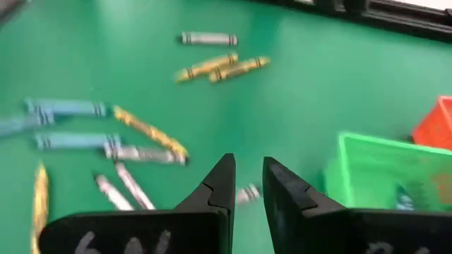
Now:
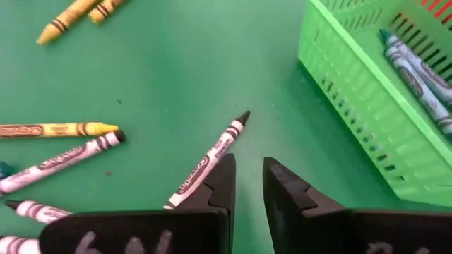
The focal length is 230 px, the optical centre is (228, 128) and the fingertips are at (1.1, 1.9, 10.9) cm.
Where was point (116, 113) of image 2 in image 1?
[191, 140]
